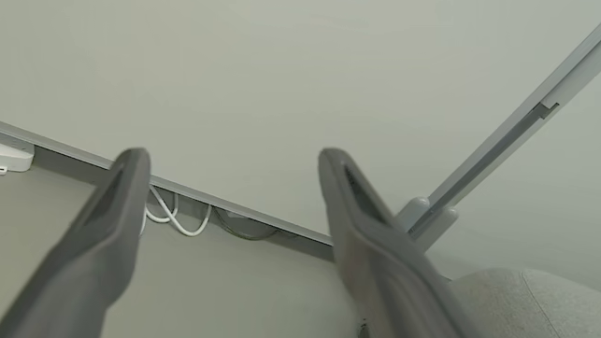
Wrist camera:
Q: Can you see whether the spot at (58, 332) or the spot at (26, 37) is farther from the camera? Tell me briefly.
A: The spot at (26, 37) is the farther one.
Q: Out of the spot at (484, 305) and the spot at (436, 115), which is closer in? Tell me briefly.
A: The spot at (484, 305).
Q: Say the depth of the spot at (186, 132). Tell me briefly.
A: The spot at (186, 132) sits about 28.0 inches away.
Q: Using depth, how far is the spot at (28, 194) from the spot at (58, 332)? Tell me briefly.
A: Around 28.7 inches.
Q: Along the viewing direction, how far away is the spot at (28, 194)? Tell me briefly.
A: About 26.7 inches.
